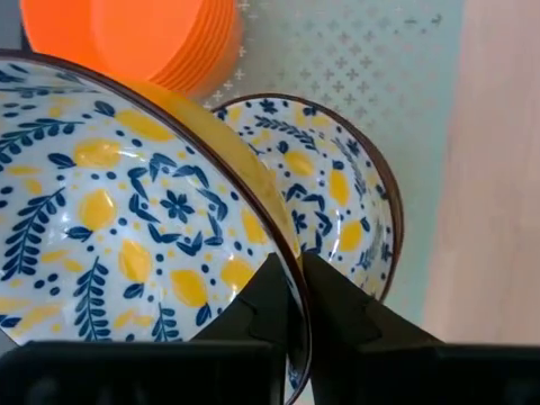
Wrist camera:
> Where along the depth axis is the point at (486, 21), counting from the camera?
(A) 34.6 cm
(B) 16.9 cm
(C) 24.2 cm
(A) 34.6 cm
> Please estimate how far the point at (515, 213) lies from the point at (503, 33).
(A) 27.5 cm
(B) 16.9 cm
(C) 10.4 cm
(B) 16.9 cm
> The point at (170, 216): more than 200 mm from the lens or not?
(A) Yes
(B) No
(B) No
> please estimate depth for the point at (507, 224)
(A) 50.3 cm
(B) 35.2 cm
(B) 35.2 cm
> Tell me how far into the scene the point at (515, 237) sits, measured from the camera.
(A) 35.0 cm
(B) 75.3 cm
(A) 35.0 cm
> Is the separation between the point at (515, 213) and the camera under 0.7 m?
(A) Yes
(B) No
(A) Yes
